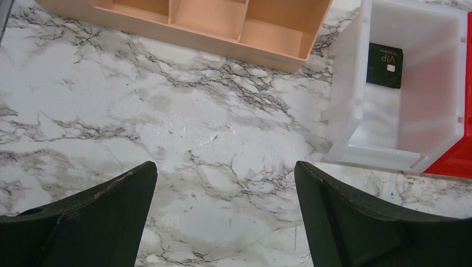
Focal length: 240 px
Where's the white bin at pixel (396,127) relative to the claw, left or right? right
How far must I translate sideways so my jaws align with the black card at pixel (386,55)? 21.1 cm to the right
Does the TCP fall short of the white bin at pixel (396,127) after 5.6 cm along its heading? yes
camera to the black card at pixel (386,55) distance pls about 32.6 cm
